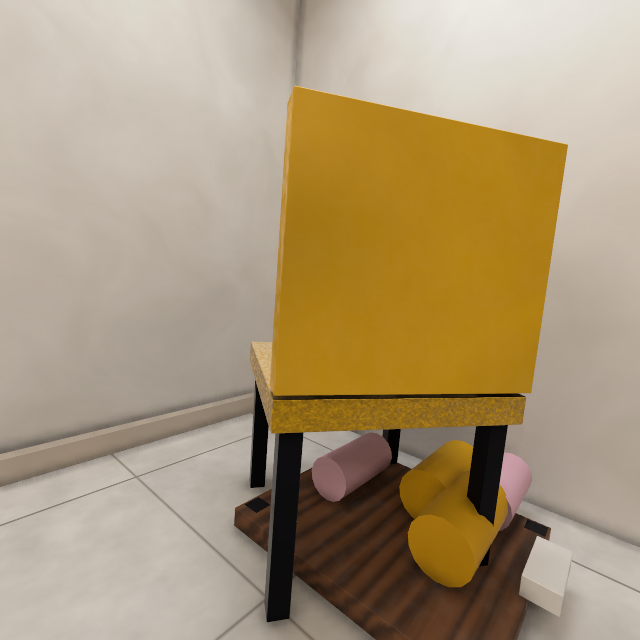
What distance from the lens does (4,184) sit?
38.86 inches

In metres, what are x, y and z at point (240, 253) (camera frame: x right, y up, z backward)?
(-0.349, 0.292, -1.604)

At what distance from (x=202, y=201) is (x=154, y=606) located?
4.134 ft

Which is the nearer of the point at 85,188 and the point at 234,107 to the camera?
the point at 85,188

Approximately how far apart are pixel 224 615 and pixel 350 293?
65.3 centimetres

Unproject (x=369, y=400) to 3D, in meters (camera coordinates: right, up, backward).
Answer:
(0.089, -0.145, -0.657)

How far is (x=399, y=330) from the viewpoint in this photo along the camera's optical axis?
0.642 m

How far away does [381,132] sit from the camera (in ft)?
1.927

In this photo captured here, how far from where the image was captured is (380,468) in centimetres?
109.0

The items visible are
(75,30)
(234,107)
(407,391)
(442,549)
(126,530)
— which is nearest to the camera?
(407,391)

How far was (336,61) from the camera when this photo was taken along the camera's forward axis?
5.091 feet

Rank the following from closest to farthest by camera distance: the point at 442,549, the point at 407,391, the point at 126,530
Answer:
the point at 407,391 → the point at 442,549 → the point at 126,530

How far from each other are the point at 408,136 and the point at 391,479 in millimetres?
952

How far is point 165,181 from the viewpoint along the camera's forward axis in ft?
4.310

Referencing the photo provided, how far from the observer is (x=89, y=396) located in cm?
121.8

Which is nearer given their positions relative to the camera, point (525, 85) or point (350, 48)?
point (525, 85)

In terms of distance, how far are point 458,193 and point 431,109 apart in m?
0.857

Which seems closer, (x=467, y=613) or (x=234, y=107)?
(x=467, y=613)

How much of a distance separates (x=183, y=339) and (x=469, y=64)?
1.408 metres

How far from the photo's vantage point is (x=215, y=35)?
1.383 meters

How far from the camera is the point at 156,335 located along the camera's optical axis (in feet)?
4.477

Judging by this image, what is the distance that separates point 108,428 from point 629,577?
60.16 inches

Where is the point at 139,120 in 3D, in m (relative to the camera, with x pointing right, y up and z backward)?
(-0.604, 0.667, -1.221)
